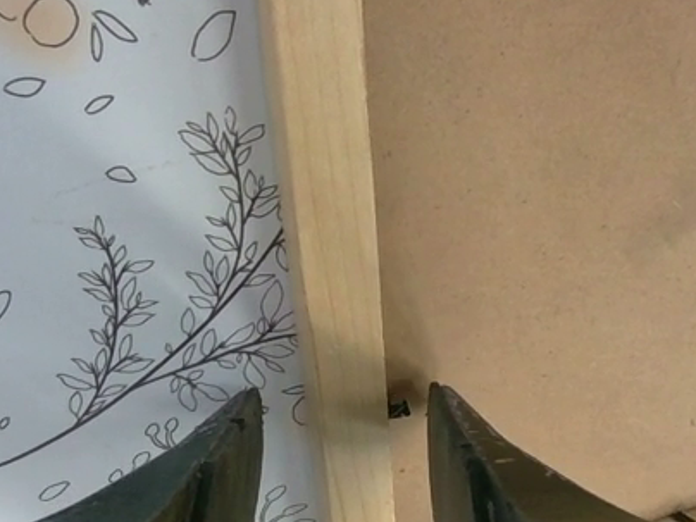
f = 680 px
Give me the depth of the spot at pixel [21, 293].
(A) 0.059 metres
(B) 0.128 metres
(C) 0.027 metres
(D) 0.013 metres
(B)
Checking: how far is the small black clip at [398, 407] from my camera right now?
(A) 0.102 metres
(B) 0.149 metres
(B)
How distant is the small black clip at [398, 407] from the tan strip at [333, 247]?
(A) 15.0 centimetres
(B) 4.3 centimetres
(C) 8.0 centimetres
(B)
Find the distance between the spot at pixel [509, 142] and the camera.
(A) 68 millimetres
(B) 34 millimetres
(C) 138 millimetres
(C)
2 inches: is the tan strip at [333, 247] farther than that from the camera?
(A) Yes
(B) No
(A)
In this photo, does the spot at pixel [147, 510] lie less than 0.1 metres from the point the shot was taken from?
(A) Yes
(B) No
(A)
